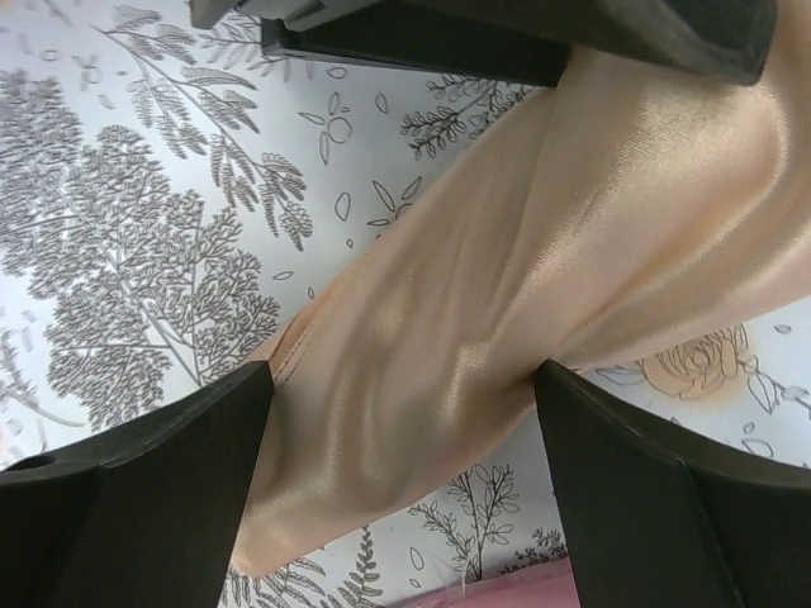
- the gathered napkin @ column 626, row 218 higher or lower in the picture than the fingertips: Higher.
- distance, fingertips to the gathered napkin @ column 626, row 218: 3 inches.
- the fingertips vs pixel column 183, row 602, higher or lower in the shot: Higher.
